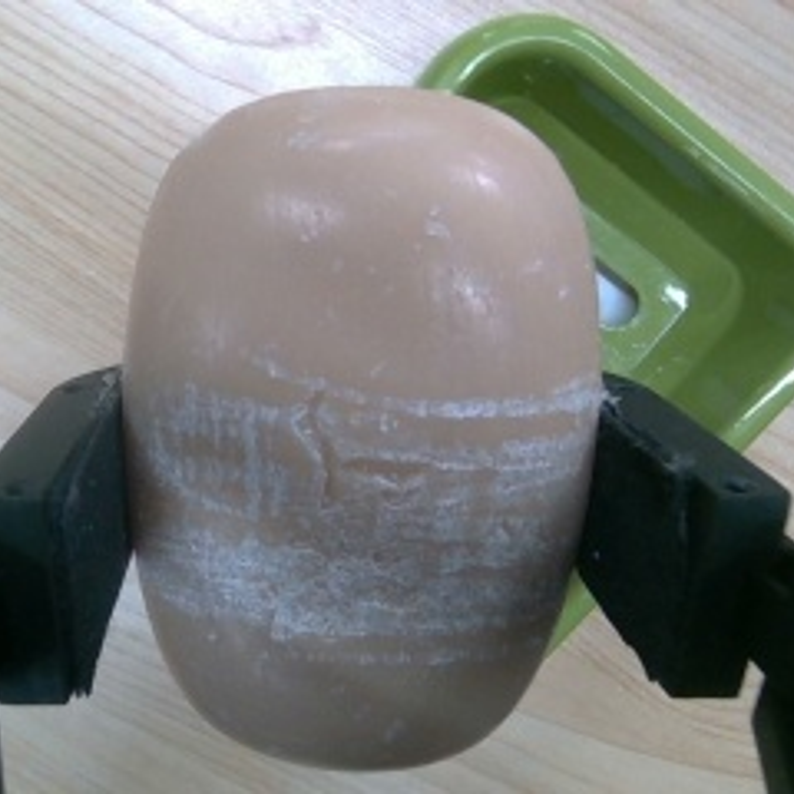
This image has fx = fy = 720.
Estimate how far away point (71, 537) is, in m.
0.071
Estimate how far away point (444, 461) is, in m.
0.077
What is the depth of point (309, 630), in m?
0.084
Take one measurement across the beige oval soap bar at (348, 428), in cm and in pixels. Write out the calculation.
True size ≈ 5.6 cm
Edges: (127, 428), (593, 428)
Size in pixels = 593 - 127 = 466 px
